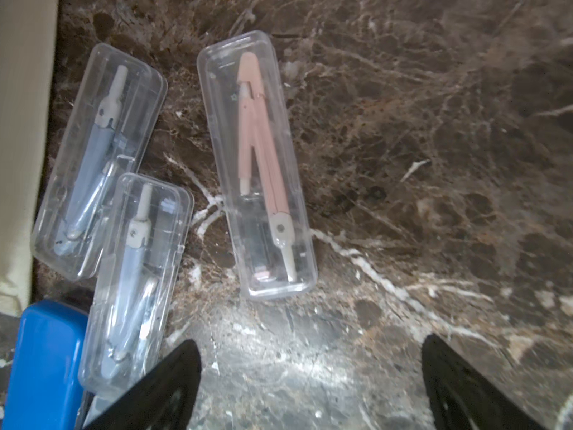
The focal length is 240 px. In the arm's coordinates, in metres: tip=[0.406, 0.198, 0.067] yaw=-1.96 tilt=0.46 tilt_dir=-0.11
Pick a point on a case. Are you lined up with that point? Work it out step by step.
Case: pixel (237, 65)
Where the gripper would land: (322, 299)
Offset right in the image ≈ -0.048 m
Offset up in the image ≈ 0.128 m
Image right, in the arm's axes = (cos(yaw), sin(yaw)) = (cos(-1.96), sin(-1.96)) = (-0.379, -0.925)
Image up, in the arm's axes = (-sin(yaw), cos(yaw)) = (0.925, -0.379)
Move = offset right × image right + offset up × image up = -0.048 × (-0.379, -0.925) + 0.128 × (0.925, -0.379) = (0.137, -0.004) m
Target = tip + move = (0.406, 0.198) + (0.137, -0.004) = (0.543, 0.194) m
Distance to move = √(0.137² + (-0.004)²) = 0.137 m
Lined up (within 0.02 m)? 0.137 ≥ 0.02, so no
